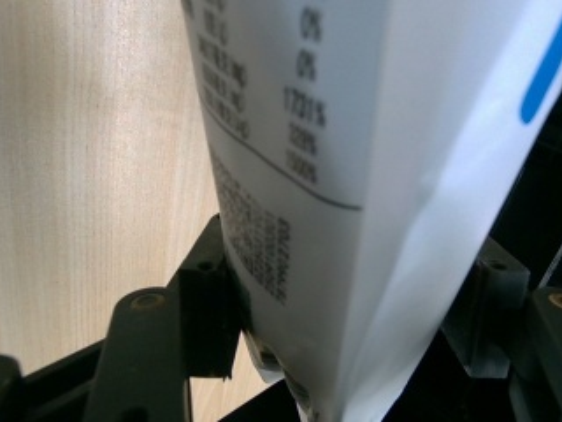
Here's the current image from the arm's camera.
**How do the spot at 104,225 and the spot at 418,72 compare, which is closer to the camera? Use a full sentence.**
In the comparison between the spot at 104,225 and the spot at 418,72, the closer to the camera is the spot at 418,72.

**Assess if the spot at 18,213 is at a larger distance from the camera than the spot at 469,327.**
yes

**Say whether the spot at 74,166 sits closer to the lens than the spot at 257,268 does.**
no

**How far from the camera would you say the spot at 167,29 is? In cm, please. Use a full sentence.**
The spot at 167,29 lies at roughly 17.2cm from the camera.

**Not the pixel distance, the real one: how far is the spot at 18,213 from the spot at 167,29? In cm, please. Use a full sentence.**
The distance from the spot at 18,213 to the spot at 167,29 is 10.1cm.

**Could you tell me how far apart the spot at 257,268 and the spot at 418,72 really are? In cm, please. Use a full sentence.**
Going straight from the spot at 257,268 to the spot at 418,72 covers 4.1cm.

